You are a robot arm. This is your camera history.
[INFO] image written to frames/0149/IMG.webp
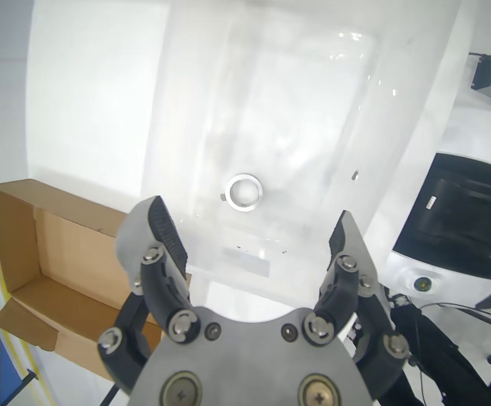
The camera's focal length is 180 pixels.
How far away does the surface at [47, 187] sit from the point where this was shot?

27.6 centimeters from the camera.

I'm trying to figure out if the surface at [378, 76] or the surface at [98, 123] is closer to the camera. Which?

the surface at [378, 76]

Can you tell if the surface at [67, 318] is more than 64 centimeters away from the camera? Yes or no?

no

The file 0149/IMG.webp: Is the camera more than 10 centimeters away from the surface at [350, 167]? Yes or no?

yes

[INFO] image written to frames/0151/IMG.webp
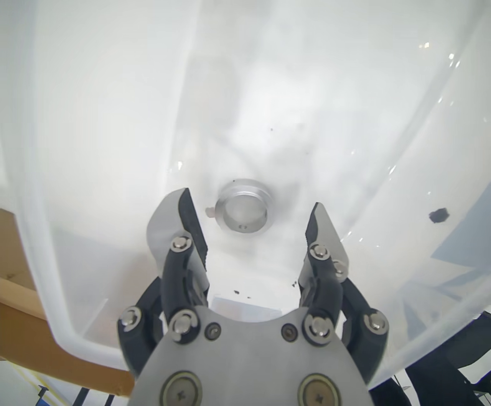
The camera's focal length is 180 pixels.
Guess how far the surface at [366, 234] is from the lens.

Roughly 17.8 centimeters.

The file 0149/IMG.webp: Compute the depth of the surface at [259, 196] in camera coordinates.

Depth: 24.3 centimeters.

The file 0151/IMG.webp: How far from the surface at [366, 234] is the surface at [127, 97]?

About 23.4 centimeters, straight-line.

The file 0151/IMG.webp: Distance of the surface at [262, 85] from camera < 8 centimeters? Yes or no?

no

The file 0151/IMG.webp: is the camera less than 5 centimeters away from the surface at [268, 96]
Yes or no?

no

